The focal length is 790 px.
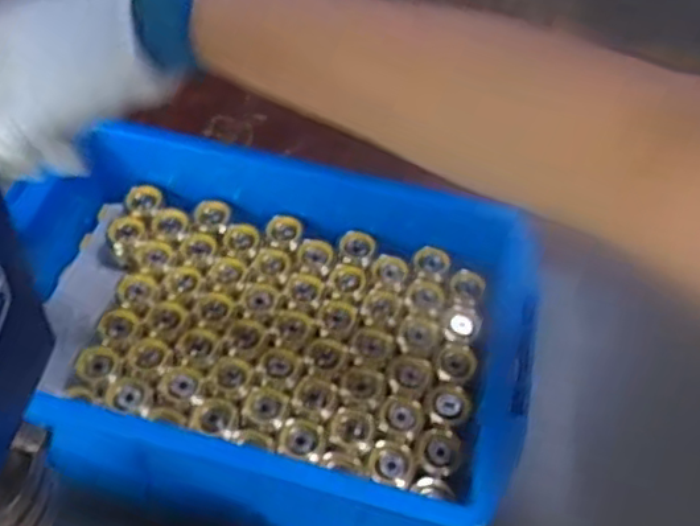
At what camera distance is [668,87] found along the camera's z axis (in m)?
0.337

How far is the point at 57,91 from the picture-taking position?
1.105ft

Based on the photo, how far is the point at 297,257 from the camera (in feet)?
1.857

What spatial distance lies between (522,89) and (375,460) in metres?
0.242

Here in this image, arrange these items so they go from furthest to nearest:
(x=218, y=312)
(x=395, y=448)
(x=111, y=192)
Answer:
(x=111, y=192) > (x=218, y=312) > (x=395, y=448)

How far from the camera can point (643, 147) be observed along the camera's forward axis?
1.074 ft

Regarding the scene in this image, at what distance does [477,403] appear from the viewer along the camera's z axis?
1.652 feet

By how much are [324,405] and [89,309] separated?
180 millimetres

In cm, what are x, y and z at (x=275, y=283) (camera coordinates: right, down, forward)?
(-5.3, 1.4, 55.3)

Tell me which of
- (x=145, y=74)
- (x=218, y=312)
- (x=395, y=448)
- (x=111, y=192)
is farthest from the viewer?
(x=111, y=192)

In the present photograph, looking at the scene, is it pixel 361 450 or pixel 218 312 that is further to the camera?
pixel 218 312

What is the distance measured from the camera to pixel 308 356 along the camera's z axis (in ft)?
1.699

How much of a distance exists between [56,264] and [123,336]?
0.112 metres

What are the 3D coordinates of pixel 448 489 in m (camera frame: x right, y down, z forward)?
(0.057, 0.133, 0.464)

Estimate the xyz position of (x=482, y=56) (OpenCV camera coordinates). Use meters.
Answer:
(0.056, -0.087, 0.336)

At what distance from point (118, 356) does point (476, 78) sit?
297 millimetres

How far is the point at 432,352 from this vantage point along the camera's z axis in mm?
527

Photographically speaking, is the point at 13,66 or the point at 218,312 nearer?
the point at 13,66

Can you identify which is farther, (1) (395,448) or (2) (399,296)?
(2) (399,296)

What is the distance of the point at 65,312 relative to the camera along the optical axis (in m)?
0.551

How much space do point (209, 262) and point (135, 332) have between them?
0.075m

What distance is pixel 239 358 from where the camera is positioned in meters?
0.510

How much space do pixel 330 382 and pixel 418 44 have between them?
244 mm
